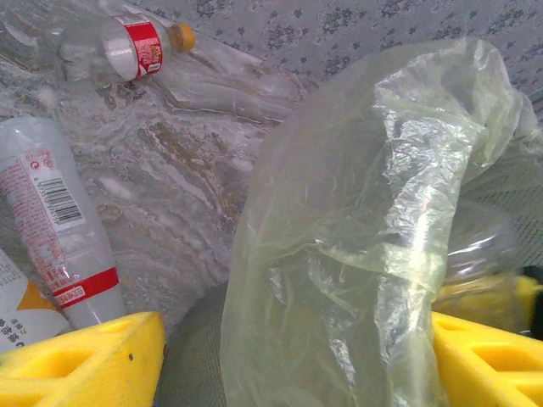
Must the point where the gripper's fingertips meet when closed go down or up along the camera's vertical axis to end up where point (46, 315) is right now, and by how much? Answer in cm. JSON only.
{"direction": "down", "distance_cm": 3.9}

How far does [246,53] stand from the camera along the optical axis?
50.4 cm

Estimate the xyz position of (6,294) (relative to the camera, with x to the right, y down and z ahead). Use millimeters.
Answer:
(-166, 56, 203)

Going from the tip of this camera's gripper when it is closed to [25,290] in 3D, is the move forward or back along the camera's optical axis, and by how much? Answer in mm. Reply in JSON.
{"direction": "forward", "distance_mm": 123}

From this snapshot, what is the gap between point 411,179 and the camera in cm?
7.7

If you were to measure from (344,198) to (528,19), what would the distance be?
0.644 m

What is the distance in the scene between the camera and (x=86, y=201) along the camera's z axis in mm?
262

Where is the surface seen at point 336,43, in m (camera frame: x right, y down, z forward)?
(0.097, -0.255, 0.527)

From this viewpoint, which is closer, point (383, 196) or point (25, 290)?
point (383, 196)

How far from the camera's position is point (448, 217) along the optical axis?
7.6cm

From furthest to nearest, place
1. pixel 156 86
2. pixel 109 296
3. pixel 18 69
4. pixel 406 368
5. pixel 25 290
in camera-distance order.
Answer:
pixel 156 86 → pixel 18 69 → pixel 109 296 → pixel 25 290 → pixel 406 368

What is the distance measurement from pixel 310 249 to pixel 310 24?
0.501 meters

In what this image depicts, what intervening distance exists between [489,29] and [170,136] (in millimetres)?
524

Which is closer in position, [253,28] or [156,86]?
[156,86]

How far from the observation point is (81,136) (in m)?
0.325

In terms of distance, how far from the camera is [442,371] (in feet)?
0.227

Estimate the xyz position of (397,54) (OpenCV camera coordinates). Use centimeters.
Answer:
(3.9, -4.7, 10.5)

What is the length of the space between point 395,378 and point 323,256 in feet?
0.088

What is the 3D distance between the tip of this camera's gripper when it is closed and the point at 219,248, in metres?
0.277

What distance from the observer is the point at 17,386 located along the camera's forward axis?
0.189 ft

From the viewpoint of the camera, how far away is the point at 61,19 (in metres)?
0.359

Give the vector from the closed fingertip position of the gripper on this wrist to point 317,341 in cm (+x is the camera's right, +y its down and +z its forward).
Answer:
(0.7, -0.6, -2.4)

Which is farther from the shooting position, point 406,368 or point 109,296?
point 109,296

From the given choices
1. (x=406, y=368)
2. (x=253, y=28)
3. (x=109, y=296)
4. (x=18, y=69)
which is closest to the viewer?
(x=406, y=368)

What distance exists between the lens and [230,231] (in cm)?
37.8

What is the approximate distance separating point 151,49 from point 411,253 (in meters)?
0.360

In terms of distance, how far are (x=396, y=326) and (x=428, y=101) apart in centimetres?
6.2
